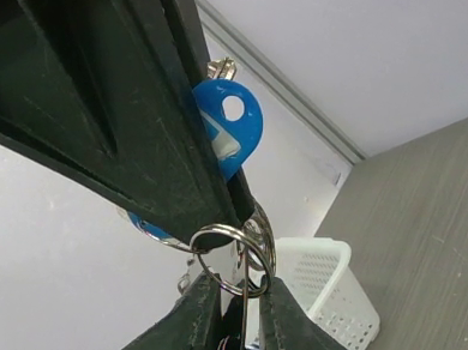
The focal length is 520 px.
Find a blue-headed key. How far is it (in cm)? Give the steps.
Position in the image: (234, 133)
Edge pixels: (220, 79), (245, 159)
Apparent span = √((245 − 220)² + (159 − 79)²) = 84 px
Real span ≈ 2.0 cm
Distance = focal length × real span / apparent span = 520 × 2.0 / 84 = 12.4 cm
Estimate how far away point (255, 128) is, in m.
0.129
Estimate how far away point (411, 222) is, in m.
0.695
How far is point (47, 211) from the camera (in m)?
0.762
